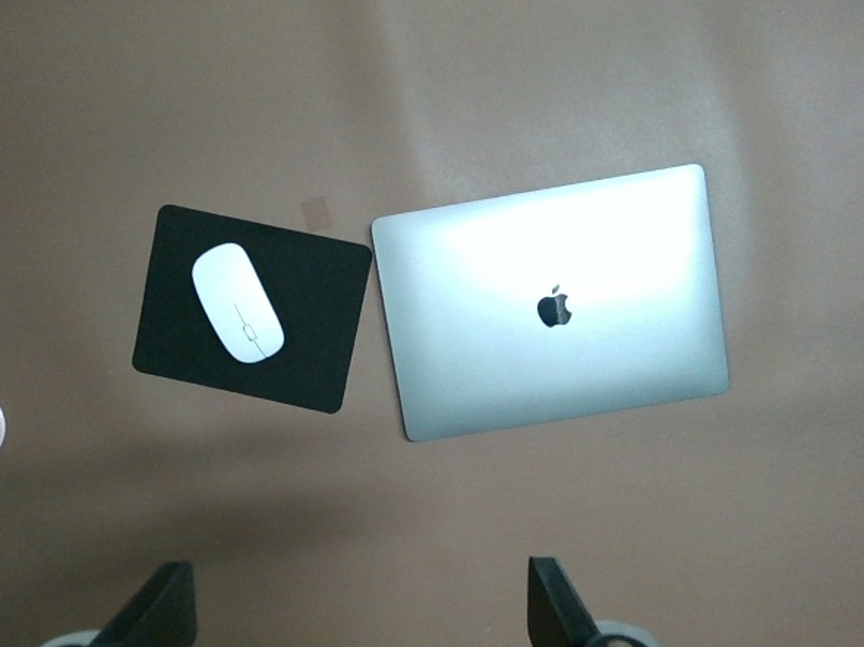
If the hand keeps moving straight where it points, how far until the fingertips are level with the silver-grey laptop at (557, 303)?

0.366 m

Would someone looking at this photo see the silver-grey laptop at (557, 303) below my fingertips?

no

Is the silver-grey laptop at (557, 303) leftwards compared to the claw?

no

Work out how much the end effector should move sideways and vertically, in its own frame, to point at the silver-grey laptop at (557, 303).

right: 0.154 m and up: 0.080 m

